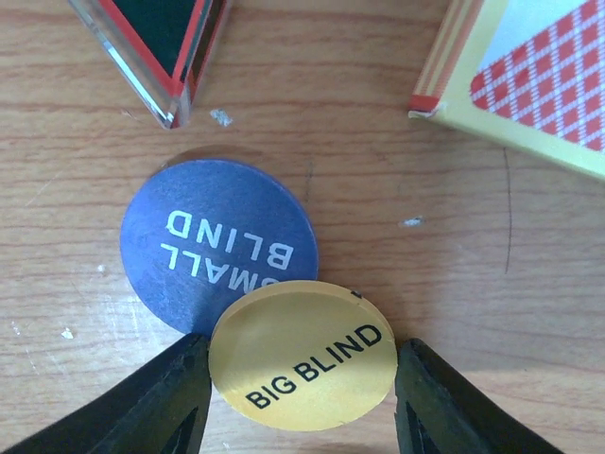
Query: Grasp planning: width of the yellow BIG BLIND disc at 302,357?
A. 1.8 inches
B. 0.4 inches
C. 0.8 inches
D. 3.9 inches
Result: A
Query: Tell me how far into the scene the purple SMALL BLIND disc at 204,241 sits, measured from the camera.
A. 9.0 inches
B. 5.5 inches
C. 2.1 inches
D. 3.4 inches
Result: D
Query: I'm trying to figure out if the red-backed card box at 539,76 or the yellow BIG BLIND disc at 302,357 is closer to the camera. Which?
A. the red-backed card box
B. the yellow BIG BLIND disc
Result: A
